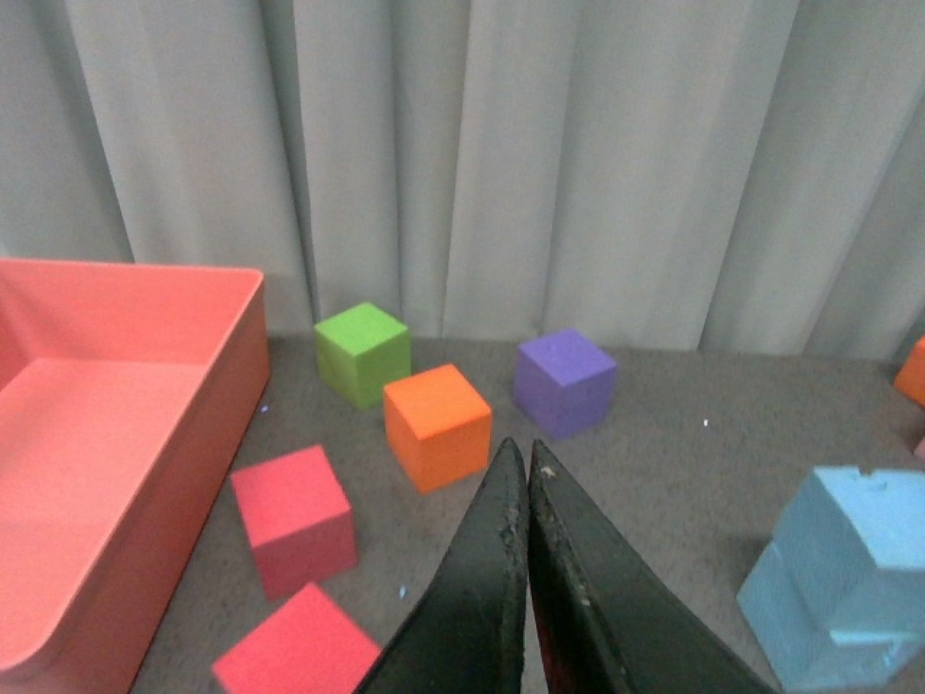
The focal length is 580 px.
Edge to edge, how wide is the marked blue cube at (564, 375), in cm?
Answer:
Roughly 9.3 cm
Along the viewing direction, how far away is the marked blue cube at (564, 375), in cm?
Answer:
Roughly 45.5 cm
